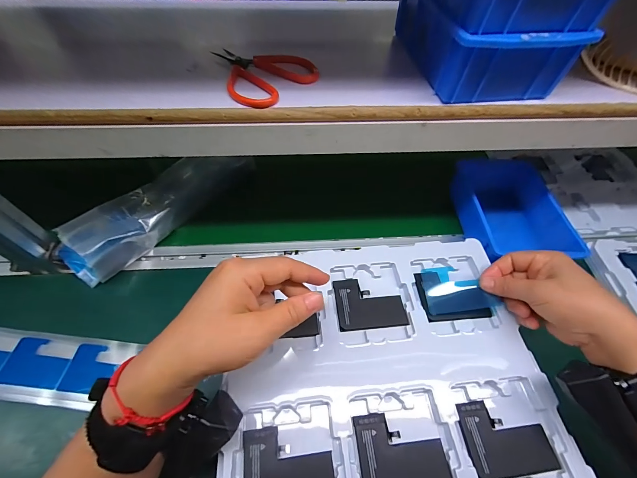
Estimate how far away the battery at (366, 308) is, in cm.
33.7
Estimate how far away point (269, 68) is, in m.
0.315
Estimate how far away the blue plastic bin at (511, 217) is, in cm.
47.8
